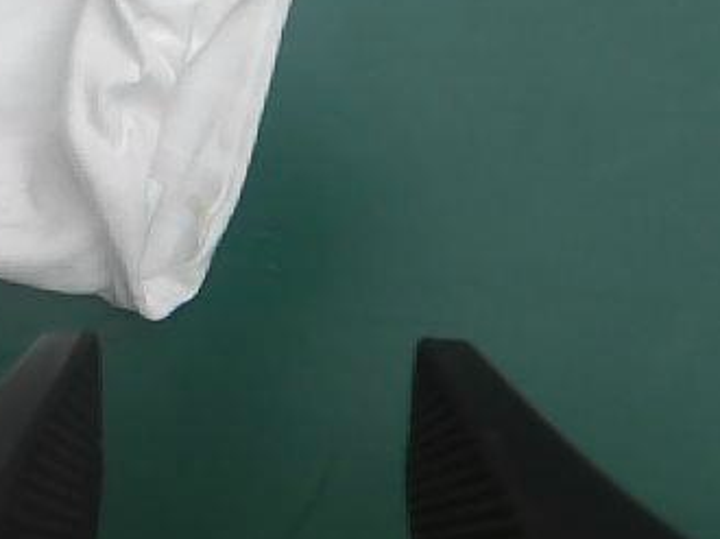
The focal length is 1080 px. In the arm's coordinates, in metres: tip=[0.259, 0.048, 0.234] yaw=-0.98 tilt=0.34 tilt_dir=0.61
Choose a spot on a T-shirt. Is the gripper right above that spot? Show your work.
T-shirt: pixel (166, 278)
Spot straight below the gripper: (251, 245)
Error right in the picture ≈ -0.021 m
Error up in the picture ≈ -0.008 m
Picture right, in the arm's axes = (cos(yaw), sin(yaw)) = (cos(-0.98), sin(-0.98)) = (0.557, -0.830)
Picture up, in the arm's axes = (-sin(yaw), cos(yaw)) = (0.830, 0.557)
Move = error right × picture right + error up × picture up = -0.021 × (0.557, -0.830) + (-0.008) × (0.830, 0.557) = (-0.018, 0.013) m
New position = tip + move = (0.259, 0.048) + (-0.018, 0.013) = (0.241, 0.061) m
Length of the move = √((-0.018)² + 0.013²) = 0.022 m
Lined up (within 0.02 m)? 0.022 ≥ 0.02, so no
